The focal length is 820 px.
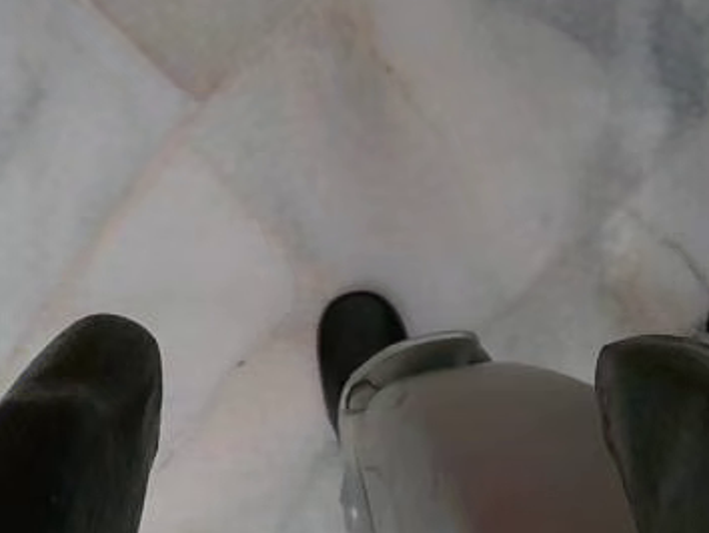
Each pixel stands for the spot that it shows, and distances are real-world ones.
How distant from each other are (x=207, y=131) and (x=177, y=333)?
0.510 ft

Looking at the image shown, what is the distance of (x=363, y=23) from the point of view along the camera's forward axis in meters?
0.617

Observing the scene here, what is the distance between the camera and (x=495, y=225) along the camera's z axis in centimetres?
61.8

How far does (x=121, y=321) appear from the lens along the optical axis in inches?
3.77

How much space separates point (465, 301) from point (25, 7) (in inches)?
15.89

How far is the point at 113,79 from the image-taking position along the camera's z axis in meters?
0.616

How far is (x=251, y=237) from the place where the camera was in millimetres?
615

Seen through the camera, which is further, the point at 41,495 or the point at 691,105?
the point at 691,105

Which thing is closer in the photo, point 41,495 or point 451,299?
point 41,495

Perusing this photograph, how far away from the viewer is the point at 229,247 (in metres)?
0.615

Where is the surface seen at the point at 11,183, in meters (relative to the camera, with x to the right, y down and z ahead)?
(-0.265, -0.063, 0.616)

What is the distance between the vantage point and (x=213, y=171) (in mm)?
615

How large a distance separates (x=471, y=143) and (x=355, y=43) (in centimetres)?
11.5

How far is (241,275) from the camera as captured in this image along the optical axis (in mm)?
615

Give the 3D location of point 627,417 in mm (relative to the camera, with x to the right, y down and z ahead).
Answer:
(32, 18, 95)

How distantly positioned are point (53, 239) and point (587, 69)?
16.74 inches

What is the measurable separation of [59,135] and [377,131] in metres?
0.243

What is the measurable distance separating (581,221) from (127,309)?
1.155ft

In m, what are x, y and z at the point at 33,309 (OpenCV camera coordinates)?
(-0.250, 0.034, 0.615)

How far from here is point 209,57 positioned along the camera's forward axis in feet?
2.020

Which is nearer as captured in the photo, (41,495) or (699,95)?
(41,495)
